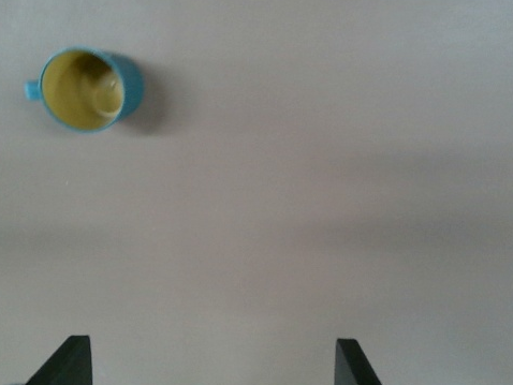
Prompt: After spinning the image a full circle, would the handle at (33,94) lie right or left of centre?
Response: Left

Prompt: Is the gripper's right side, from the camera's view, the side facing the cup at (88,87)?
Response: No

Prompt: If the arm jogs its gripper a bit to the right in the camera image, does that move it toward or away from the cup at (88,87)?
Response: Away from

